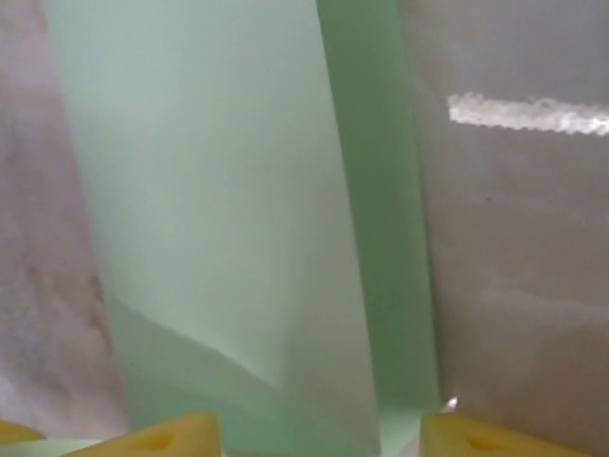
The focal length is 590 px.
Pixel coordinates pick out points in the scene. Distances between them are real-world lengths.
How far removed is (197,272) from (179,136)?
2.9 cm

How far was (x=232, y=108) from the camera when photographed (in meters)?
0.108

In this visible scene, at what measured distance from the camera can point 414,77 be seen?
88 mm

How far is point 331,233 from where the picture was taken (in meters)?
0.099

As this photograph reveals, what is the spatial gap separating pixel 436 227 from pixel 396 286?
0.038 ft

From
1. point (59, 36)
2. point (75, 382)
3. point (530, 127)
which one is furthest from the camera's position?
point (75, 382)

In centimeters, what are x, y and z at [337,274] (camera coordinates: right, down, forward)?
(0.6, 0.8, 10.0)

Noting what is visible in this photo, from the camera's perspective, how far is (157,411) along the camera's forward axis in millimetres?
147

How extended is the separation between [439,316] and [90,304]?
0.338 ft

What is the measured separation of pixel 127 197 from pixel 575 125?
0.324 ft

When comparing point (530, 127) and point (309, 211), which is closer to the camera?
point (530, 127)

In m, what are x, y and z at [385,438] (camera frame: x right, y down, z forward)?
(0.014, 0.036, 0.101)

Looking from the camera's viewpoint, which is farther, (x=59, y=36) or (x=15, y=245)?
(x=15, y=245)

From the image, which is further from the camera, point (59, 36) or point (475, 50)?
point (59, 36)

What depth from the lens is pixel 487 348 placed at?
0.088 m

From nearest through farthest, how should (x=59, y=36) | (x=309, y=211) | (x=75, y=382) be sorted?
(x=309, y=211)
(x=59, y=36)
(x=75, y=382)

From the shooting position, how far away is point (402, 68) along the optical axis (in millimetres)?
89

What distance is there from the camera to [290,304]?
4.29 inches

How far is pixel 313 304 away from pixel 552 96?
0.052m

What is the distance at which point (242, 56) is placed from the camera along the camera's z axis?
0.104 metres

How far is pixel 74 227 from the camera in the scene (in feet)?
0.515

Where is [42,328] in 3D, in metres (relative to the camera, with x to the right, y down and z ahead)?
(-0.079, 0.030, 0.180)

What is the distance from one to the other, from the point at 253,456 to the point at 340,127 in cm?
7.4
